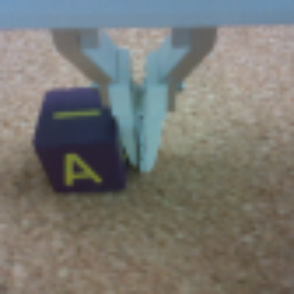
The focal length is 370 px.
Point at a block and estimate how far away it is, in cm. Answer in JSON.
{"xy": [75, 141], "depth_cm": 14.5}
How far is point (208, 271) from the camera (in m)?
0.15
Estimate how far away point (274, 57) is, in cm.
24.6
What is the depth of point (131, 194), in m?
0.17
